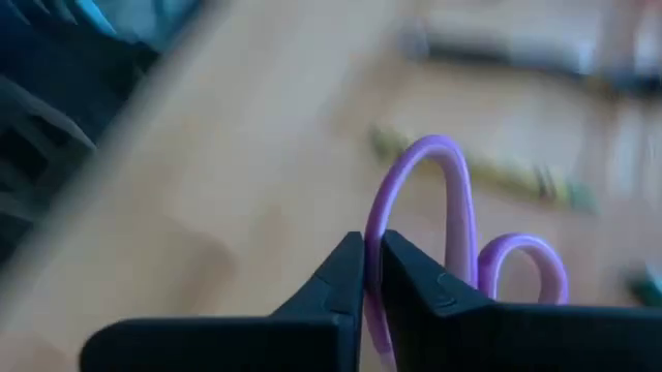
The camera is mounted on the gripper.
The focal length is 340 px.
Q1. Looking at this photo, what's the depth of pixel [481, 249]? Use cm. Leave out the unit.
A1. 13.3

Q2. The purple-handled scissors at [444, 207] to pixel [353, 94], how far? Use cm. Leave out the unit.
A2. 7.2

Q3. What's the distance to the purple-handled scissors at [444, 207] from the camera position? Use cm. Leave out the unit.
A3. 14.2

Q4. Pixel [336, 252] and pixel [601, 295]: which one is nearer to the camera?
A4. pixel [336, 252]

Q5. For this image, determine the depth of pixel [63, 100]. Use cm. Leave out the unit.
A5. 16.5

